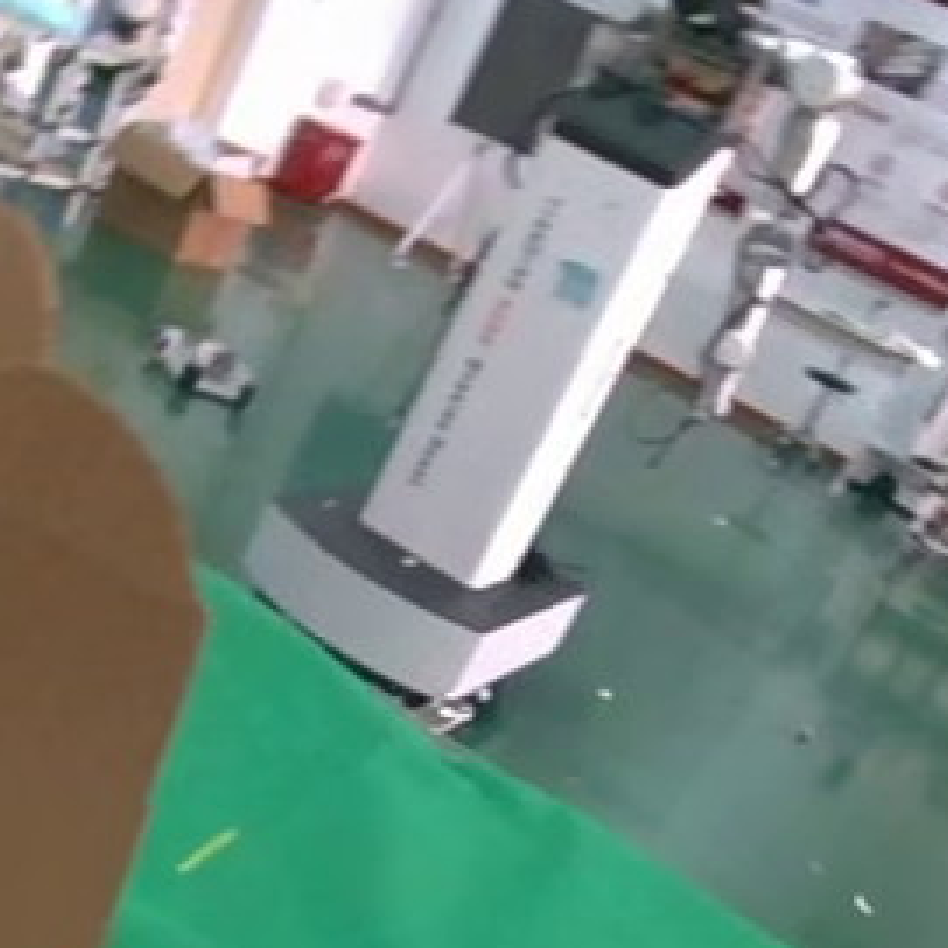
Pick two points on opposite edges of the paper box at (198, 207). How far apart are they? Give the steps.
Actual span ≈ 56.6 cm
Edges: (115, 165), (249, 233)
Span in pixels = √((249 - 115)² + (233 - 165)²) = 150 px
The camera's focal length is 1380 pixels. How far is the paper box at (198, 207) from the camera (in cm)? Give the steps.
Depth = focal length · actual span / span in pixels = 1380 · 56.6 / 150 = 520.7 cm
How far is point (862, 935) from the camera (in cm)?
269.2
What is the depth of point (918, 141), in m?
6.09
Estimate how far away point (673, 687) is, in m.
3.46
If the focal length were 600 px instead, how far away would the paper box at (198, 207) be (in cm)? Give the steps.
Depth = focal length · actual span / span in pixels = 600 · 56.6 / 150 = 226.4 cm
